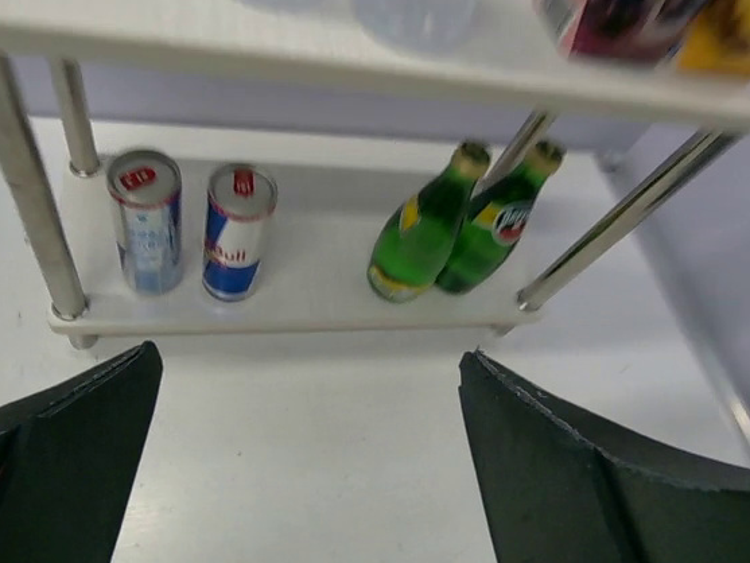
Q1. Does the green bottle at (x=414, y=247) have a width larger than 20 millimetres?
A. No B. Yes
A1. B

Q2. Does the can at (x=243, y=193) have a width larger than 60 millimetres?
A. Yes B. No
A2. B

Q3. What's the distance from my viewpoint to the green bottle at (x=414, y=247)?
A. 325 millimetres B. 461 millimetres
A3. B

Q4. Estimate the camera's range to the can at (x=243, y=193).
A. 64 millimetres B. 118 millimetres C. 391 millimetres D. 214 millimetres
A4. C

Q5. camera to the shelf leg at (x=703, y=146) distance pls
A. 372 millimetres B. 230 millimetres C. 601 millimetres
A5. A

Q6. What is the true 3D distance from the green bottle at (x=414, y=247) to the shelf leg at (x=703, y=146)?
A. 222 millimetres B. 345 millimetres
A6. A

